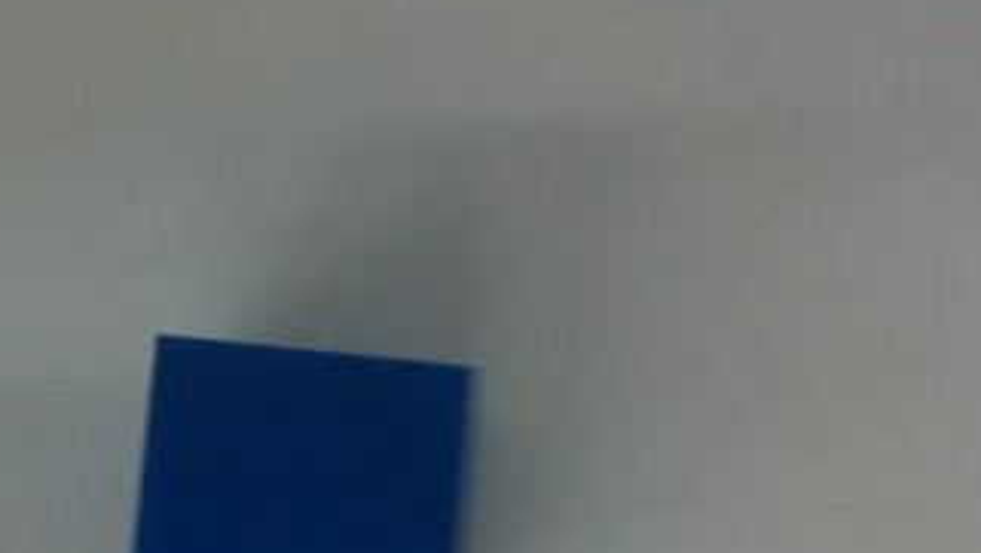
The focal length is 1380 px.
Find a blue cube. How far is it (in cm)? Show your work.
Location: (307, 441)
Opposite edges: (142, 498), (458, 531)
Span in pixels = sqrt((458 - 142)^2 + (531 - 498)^2) = 318 px
Actual span: about 4.9 cm
Depth = focal length * actual span / span in pixels = 1380 * 4.9 / 318 = 21.3 cm
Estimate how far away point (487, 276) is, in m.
0.259
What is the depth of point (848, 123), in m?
0.255
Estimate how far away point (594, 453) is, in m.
0.255
